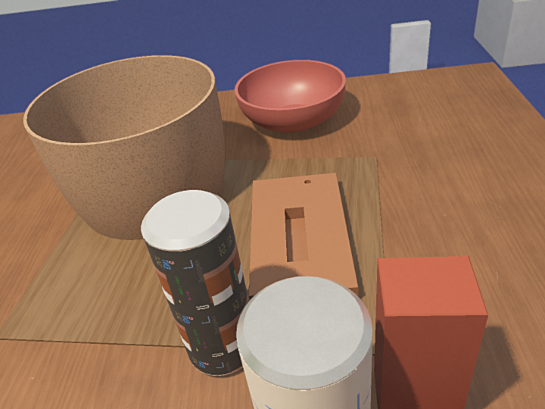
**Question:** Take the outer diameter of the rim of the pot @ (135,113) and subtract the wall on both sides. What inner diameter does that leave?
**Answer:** 6.9 in.

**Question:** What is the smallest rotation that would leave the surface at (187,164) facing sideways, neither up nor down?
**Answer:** 3 deg.

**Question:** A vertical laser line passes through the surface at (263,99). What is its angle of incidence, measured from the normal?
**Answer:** 42 deg.

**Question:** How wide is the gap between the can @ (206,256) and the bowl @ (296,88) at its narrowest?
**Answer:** 9.9 in.

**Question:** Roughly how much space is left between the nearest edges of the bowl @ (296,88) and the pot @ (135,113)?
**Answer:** 2.0 in.

